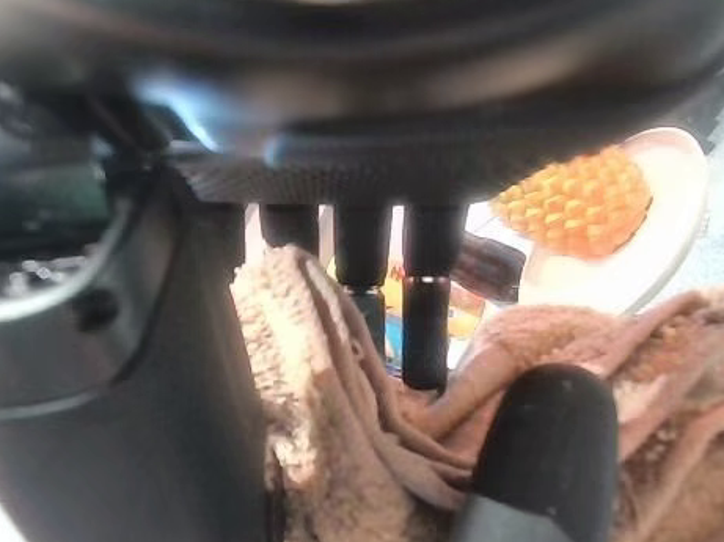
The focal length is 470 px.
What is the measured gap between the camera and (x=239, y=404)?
0.063 meters

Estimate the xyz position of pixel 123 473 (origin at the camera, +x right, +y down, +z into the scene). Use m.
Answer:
(-0.028, 0.024, 0.052)

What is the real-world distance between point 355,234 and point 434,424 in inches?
2.41

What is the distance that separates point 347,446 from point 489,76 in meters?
0.065

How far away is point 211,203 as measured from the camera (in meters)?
0.094

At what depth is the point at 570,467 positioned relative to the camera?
65 millimetres

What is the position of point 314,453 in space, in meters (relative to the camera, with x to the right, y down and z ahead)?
(-0.009, 0.034, 0.086)

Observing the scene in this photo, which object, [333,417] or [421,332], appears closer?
[333,417]

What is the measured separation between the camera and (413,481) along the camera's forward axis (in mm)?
88

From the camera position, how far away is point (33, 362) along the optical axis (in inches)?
1.76

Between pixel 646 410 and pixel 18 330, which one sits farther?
pixel 646 410

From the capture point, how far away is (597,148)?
0.224 feet

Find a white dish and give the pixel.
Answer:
[638, 234]

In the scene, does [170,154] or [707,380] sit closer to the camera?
[170,154]

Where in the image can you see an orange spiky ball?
(583, 198)

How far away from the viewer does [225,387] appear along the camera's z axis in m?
0.059

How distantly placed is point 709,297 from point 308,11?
0.112 metres

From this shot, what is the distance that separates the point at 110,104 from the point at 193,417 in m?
0.035

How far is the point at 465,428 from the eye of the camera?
0.110 m
